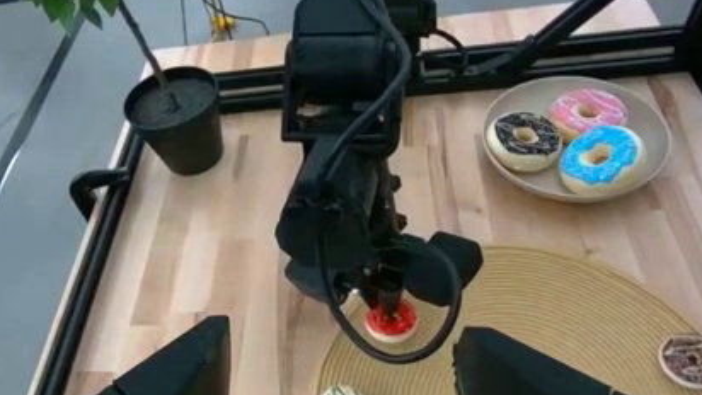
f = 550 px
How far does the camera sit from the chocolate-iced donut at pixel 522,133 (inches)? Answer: Looks like 24.8 in.
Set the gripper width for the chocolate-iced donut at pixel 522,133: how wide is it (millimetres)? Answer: Approximately 80 mm.
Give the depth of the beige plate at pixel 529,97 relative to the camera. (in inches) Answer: It's 26.5 in away.
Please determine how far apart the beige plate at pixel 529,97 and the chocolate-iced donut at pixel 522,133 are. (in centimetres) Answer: approx 7.4 cm
